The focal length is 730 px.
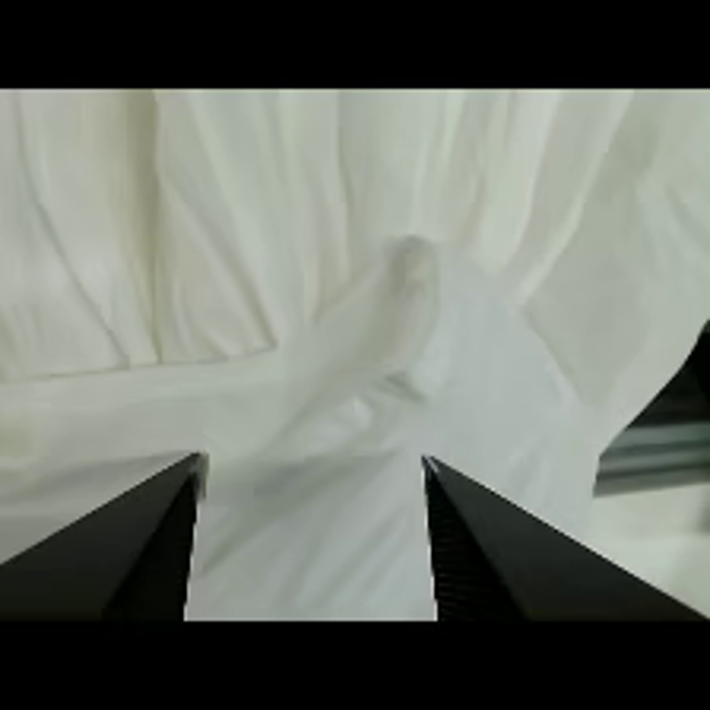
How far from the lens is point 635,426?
476 millimetres

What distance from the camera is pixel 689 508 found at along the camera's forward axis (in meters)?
0.521

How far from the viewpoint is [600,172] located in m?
0.237

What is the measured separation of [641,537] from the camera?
515mm

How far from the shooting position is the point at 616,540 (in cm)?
50.5

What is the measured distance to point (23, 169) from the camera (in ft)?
0.664

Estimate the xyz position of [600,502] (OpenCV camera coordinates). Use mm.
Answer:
(195, 72, 485)

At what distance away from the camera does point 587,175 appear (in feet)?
0.779

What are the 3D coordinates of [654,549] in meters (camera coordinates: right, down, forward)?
(0.250, 0.113, 0.528)

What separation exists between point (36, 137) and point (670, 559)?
520 millimetres

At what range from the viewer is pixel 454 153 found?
226 millimetres

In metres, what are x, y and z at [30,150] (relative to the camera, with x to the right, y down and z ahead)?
(-0.077, -0.067, 0.200)

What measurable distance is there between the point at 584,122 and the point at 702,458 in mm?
362

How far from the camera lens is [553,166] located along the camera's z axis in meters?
0.235
